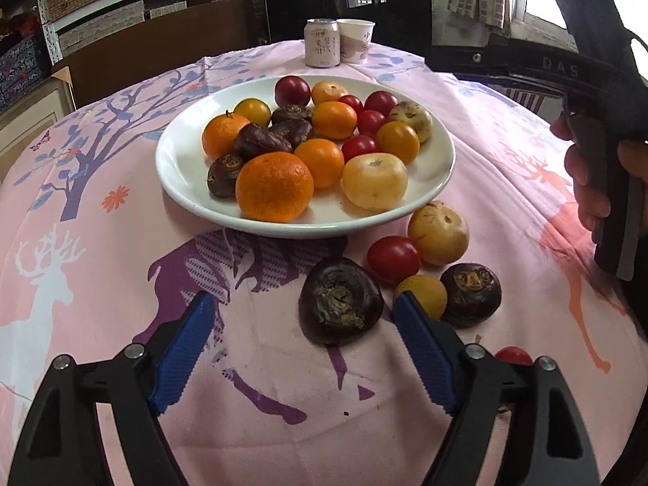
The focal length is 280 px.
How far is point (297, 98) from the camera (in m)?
0.278
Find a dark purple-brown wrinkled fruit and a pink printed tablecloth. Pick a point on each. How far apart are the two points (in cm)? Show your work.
Dark purple-brown wrinkled fruit: pixel (340, 307), depth ≈ 13.2 cm
Pink printed tablecloth: pixel (82, 297), depth ≈ 15.0 cm
Gap across the image ≈ 17.9 cm
Depth gap = 15.0 − 13.2 = 1.8 cm
Straight-line distance = √(gap across the image² + depth gap²) = √(17.9² + 1.8²) = 18.0 cm
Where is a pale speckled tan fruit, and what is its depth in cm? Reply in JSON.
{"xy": [438, 232], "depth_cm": 14.8}
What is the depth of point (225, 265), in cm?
17.3
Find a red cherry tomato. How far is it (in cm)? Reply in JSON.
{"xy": [394, 259], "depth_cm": 14.6}
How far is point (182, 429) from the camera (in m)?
0.101
